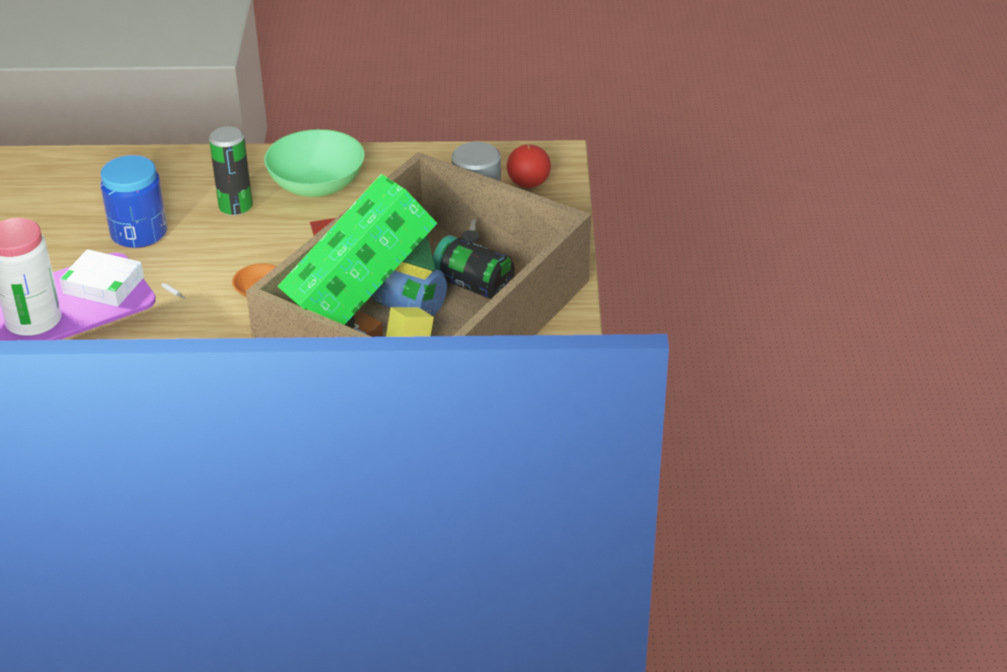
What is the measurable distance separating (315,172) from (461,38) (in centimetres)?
186.6

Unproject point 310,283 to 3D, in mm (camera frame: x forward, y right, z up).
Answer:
(2223, -256, 69)

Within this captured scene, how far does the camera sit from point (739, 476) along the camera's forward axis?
316.9 centimetres

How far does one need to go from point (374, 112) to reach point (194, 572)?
2.585 metres

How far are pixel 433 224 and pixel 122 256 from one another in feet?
1.412

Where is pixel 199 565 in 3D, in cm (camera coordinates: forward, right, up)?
(170.6, -30.9, -23.3)

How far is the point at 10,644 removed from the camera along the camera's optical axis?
178.1 cm

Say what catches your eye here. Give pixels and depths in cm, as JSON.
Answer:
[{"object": "block", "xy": [409, 323], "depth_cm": 227.1}, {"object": "jar", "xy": [473, 266], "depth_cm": 238.7}]

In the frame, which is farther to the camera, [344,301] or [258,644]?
[344,301]

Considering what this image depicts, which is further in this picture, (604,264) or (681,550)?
(604,264)

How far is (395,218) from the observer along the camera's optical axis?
2.235 m

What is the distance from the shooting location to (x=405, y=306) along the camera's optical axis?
7.709 ft

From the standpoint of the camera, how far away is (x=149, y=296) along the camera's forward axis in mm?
2229

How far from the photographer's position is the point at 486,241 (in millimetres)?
2513

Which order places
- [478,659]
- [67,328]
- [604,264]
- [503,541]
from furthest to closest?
[604,264], [67,328], [478,659], [503,541]

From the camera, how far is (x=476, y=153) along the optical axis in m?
2.521

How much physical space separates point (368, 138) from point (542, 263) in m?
1.864

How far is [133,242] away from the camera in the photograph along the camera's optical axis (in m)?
2.517
